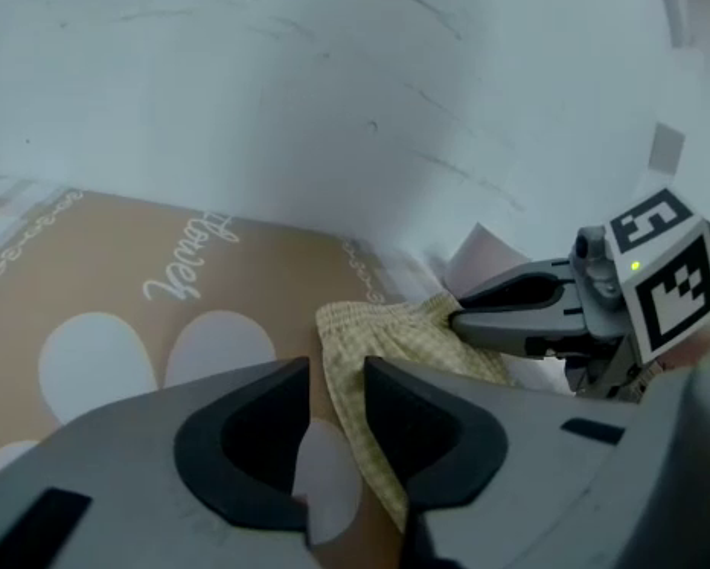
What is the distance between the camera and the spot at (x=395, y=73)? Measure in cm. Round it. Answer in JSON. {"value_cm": 17}
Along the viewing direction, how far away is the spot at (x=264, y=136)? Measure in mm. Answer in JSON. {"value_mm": 179}
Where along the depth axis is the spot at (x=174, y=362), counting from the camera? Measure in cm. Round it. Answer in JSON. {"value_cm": 10}
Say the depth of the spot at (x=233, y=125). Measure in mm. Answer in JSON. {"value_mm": 163}
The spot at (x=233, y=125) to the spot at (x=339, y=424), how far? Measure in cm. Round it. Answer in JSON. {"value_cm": 25}
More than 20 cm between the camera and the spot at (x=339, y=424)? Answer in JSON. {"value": false}
